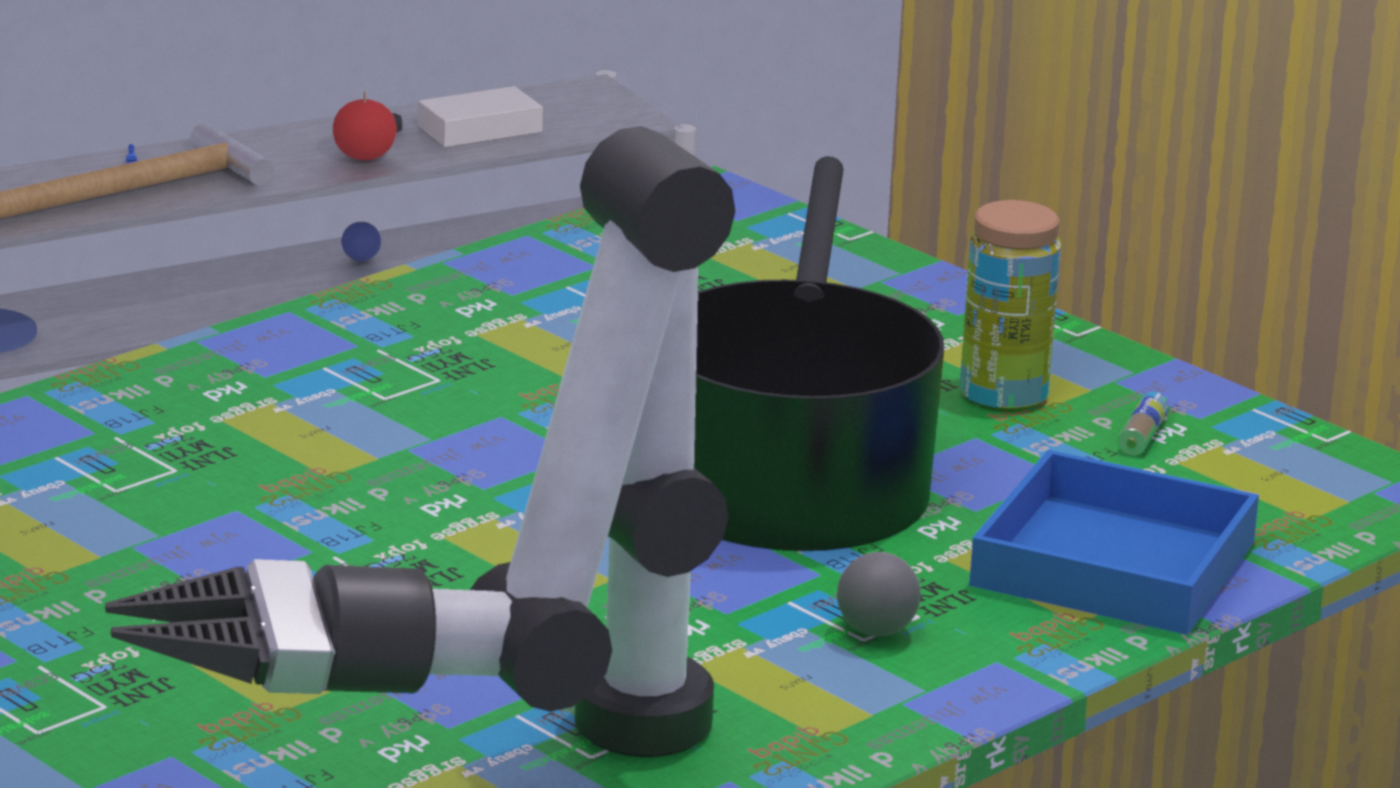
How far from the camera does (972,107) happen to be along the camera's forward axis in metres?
3.625

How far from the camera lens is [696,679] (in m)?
2.657

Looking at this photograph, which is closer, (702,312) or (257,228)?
(702,312)

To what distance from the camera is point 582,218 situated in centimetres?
342.1

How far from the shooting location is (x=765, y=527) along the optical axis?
2.895 metres

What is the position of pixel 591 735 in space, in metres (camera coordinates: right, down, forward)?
(-0.066, 0.209, 2.642)

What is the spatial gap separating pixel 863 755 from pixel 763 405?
30.3cm

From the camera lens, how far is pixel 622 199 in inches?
98.20

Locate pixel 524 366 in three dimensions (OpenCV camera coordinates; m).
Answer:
(-0.128, -0.020, 3.157)

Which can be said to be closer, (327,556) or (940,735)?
(940,735)

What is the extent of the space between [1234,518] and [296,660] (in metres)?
0.743

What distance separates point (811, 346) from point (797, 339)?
1.1cm

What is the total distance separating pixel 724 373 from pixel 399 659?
627 millimetres

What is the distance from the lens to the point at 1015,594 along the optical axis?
2.853 meters

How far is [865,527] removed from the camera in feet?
9.538

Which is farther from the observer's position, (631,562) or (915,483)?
(915,483)

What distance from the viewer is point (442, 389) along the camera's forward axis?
3.114 m
